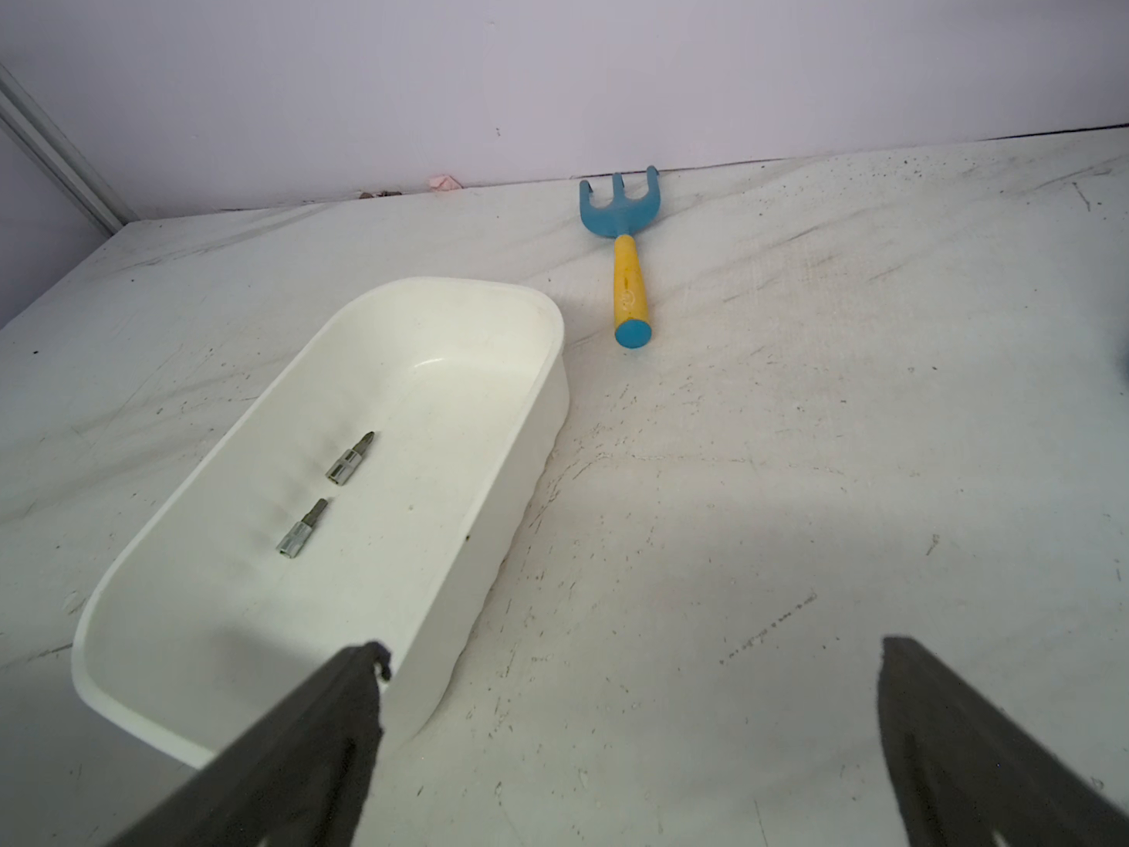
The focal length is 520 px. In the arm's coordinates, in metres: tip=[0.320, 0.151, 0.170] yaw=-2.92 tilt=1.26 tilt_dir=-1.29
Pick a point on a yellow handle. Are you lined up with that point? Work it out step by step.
Yellow handle: pixel (633, 320)
Going straight down, the gripper lands at: (692, 810)
Error right in the image ≈ -0.016 m
Error up in the image ≈ 0.240 m
Image right, in the arm's axes = (cos(yaw), sin(yaw)) = (cos(-2.92), sin(-2.92)) = (-0.976, -0.220)
Image up, in the arm's axes = (-sin(yaw), cos(yaw)) = (0.220, -0.976)
Move = error right × image right + error up × image up = -0.016 × (-0.976, -0.220) + 0.240 × (0.220, -0.976) = (0.068, -0.231) m
Target = tip + move = (0.320, 0.151) + (0.068, -0.231) = (0.388, -0.080) m
Distance to move = √(0.068² + (-0.231)²) = 0.241 m
Lined up (within 0.02 m)? 0.241 ≥ 0.02, so no
